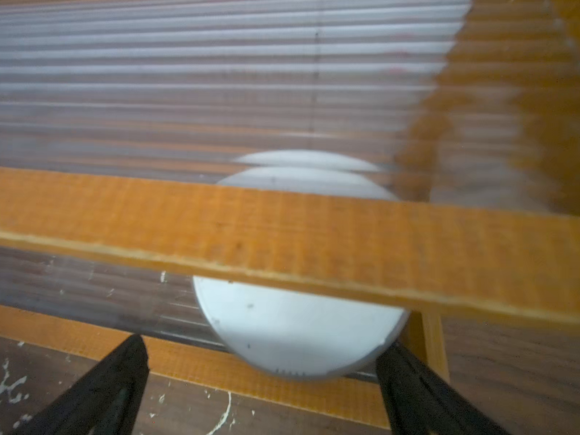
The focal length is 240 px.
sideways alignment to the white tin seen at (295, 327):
right 0.012 m
